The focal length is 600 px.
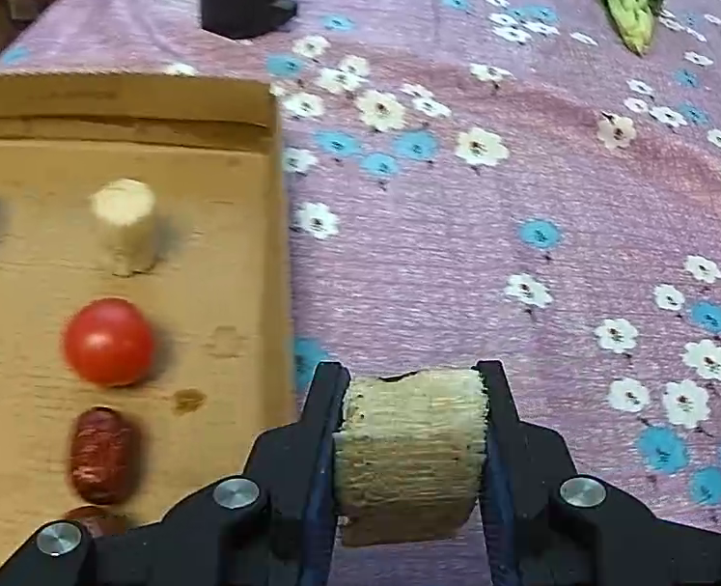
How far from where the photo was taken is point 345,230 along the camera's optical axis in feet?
0.86

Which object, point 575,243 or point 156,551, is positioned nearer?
point 156,551

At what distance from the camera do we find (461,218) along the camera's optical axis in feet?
0.90

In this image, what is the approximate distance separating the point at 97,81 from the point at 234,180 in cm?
8.2

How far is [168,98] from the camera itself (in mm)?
256

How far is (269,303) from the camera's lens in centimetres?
21.6

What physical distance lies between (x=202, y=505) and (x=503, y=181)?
0.25 metres

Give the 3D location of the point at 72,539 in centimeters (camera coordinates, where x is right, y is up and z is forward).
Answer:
(-4.1, -3.5, 7.2)

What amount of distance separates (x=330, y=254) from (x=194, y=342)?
0.07 meters

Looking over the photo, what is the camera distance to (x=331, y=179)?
0.28 metres

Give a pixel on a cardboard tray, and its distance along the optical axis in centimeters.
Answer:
(277, 211), 22.0 centimeters

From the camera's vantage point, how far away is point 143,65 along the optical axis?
1.009ft

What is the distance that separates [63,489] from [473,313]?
16.9cm

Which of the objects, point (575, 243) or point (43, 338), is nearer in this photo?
point (43, 338)

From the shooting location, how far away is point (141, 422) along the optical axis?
0.627ft

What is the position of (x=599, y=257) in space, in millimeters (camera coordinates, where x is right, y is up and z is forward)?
(113, 15, 266)

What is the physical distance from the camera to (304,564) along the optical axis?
0.08m

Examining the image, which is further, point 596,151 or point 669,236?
point 596,151

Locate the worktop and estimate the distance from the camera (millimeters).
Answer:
(628,269), 263 millimeters
